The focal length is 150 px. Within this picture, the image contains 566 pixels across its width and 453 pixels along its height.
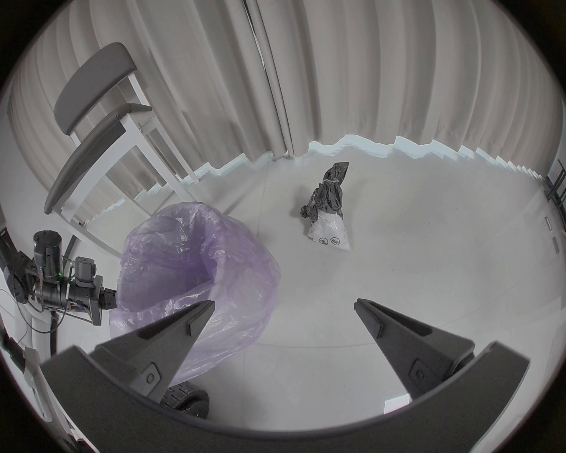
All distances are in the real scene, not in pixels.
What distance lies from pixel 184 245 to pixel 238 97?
1.833 feet

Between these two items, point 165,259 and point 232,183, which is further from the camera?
point 232,183

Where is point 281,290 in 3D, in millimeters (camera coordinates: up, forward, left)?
(-153, 356, 4)

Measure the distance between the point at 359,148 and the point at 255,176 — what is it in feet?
1.607

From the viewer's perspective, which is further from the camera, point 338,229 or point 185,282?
point 338,229

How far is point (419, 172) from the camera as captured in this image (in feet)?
1.497

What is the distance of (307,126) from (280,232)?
1.448 ft

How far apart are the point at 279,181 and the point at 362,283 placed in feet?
1.474

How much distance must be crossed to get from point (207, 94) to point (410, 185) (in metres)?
0.848

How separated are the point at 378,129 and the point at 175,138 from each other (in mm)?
926

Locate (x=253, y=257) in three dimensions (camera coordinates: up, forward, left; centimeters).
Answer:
(-3.5, 17.7, 3.5)

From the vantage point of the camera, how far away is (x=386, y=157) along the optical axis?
0.536 m

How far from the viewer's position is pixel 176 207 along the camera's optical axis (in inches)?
8.72

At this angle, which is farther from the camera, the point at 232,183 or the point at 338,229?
the point at 232,183

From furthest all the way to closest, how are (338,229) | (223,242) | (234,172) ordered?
(234,172) → (338,229) → (223,242)

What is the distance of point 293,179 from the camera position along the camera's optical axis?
0.568 m

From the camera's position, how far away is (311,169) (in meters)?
0.579

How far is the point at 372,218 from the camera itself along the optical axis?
1.321 ft

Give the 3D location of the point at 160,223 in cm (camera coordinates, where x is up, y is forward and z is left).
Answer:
(0.7, 22.2, 21.4)

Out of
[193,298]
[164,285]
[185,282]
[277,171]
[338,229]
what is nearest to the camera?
[193,298]

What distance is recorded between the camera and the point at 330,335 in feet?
0.897

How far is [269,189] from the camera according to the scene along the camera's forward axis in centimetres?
56.6

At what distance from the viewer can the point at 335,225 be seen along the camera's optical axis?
346 millimetres
